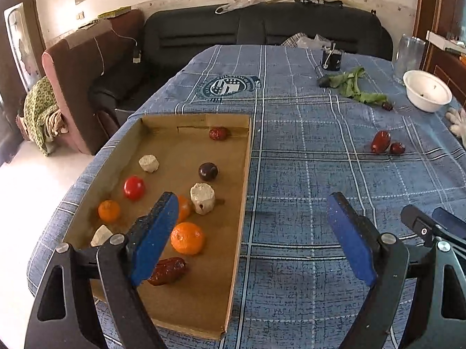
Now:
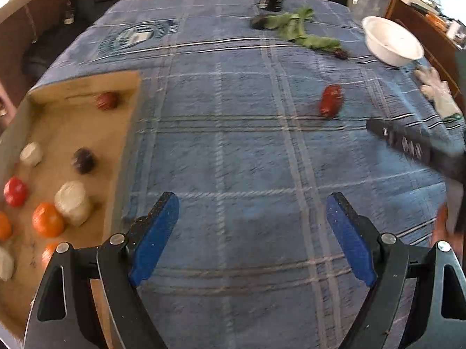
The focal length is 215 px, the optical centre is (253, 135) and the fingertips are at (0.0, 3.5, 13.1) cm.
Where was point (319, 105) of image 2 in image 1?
[372, 145]
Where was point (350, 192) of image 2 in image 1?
[393, 201]
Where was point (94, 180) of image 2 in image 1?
[216, 185]
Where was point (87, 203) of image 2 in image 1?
[214, 199]
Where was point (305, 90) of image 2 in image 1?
[361, 134]
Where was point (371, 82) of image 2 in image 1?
[410, 127]
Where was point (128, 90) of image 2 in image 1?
[238, 128]
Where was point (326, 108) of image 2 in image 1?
[377, 147]
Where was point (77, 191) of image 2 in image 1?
[208, 190]
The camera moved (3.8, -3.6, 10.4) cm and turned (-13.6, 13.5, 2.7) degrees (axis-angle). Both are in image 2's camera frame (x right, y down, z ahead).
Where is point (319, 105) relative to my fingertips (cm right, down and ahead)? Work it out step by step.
In image 1: (372, 145)
Lens distortion: too large to triangulate
Depth by eye ~ 25.6 cm
Right of the camera ~ 8.3 cm
Down from the camera ~ -3.8 cm
Offset = (right, down, depth) - fingertips = (8.3, -3.8, 25.6) - (0.0, 3.5, 13.1) = (8.3, -7.3, 12.5) cm
Between the fingers? no
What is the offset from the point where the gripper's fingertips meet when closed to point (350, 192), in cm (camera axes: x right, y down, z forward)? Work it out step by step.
In image 1: (393, 201)
Lens distortion: too large to triangulate
Depth by eye ~ 19.0 cm
Right of the camera ~ 9.5 cm
Down from the camera ~ 5.5 cm
Offset = (right, down, depth) - fingertips = (9.5, 5.5, 19.0) - (0.0, 3.5, 13.1) = (9.5, 2.0, 5.9) cm
Between the fingers? no
